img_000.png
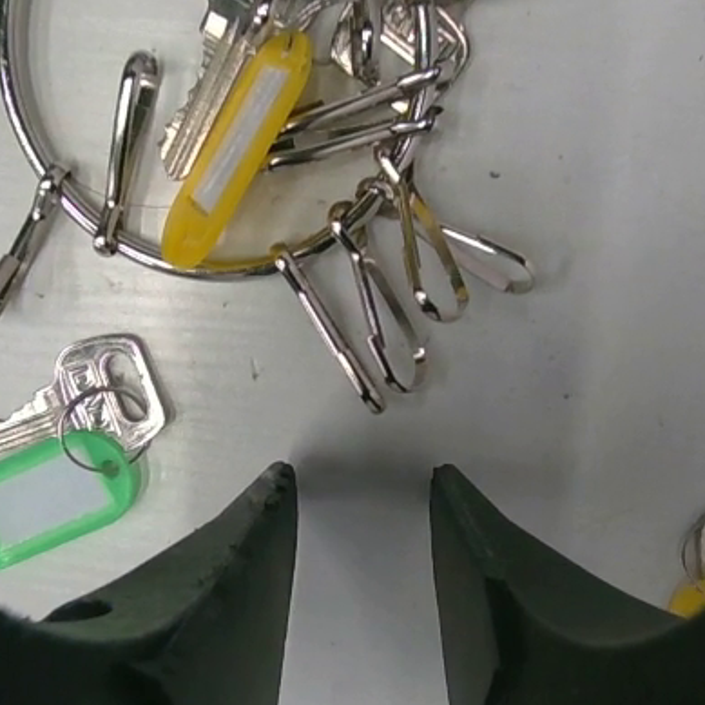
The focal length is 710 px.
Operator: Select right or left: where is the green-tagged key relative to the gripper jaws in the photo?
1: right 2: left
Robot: 2
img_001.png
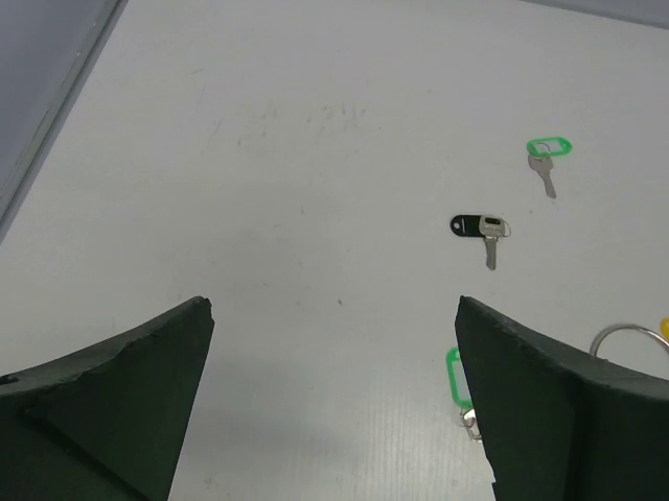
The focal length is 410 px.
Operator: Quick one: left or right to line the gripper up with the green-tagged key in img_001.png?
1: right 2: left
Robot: 1
